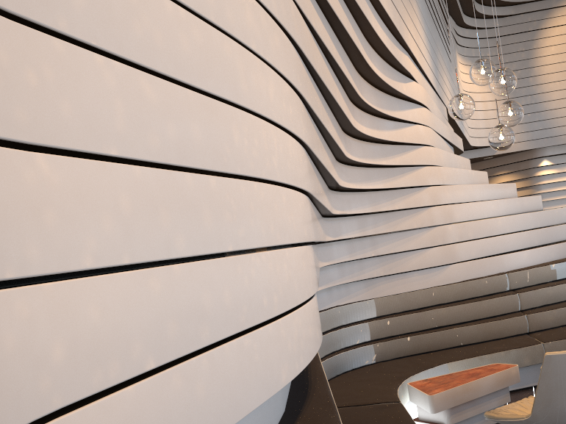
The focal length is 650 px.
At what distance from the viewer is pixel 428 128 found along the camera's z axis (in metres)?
5.93

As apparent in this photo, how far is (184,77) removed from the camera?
137cm

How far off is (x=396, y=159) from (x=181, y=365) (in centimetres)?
444

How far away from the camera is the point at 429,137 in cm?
590

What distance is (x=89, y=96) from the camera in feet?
3.41

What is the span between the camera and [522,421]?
10.4 ft

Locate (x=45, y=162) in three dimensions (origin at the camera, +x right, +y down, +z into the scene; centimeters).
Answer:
(-33, -7, 91)

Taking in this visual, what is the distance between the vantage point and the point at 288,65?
2216mm

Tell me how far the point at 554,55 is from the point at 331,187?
34.5 ft

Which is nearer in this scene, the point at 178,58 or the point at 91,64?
the point at 91,64

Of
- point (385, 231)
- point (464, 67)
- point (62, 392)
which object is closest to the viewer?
point (62, 392)

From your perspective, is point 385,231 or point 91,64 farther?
point 385,231

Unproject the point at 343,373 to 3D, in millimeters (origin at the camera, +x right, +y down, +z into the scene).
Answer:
(487, 1299, 5120)

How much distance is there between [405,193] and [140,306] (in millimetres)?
4684

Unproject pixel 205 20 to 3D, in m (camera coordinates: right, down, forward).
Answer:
(-0.18, -0.45, 1.56)

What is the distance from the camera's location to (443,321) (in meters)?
5.58

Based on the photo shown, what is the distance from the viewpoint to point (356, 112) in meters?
4.52

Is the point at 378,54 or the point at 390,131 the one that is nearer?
the point at 378,54

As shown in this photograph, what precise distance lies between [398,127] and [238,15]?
3.79 metres

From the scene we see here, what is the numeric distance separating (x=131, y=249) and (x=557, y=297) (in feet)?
18.8

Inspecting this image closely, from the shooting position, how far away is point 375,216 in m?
5.39

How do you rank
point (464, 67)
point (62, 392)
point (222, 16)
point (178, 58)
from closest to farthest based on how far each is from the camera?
point (62, 392) → point (178, 58) → point (222, 16) → point (464, 67)

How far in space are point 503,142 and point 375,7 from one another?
1.19 metres
